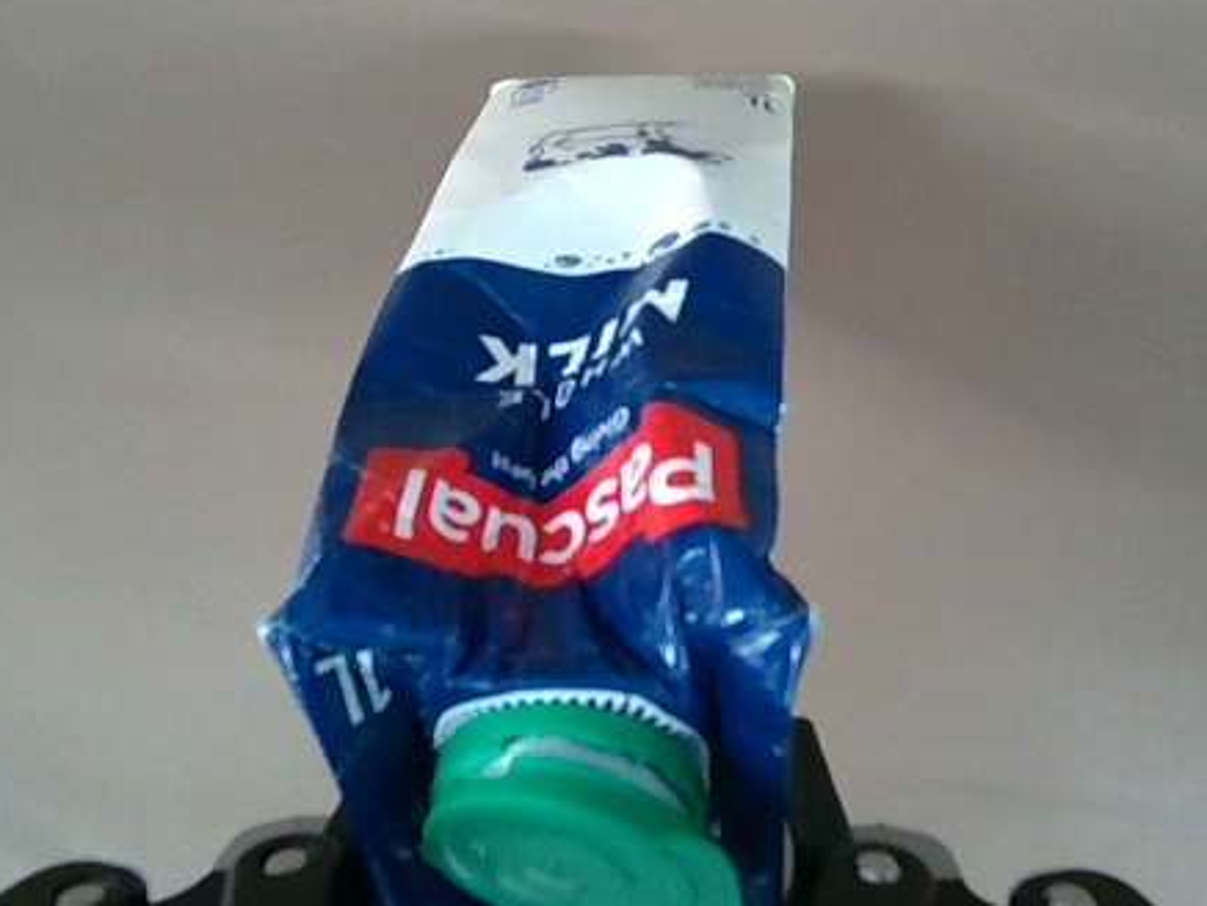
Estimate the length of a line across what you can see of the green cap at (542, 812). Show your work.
Real size ≈ 2.8 cm
Opposite edges: (431, 798), (705, 834)
Apparent size = sqrt((705 - 431)^2 + (834 - 798)^2) = 276 px
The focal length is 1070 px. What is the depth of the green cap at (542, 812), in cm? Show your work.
Depth = focal length * real size / apparent size = 1070 * 2.8 / 276 = 10.9 cm
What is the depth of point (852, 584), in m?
0.46
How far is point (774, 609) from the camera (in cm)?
11.1
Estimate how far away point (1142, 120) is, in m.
0.34
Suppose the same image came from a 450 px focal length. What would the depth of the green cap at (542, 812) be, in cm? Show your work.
Depth = focal length * real size / apparent size = 450 * 2.8 / 276 = 4.6 cm
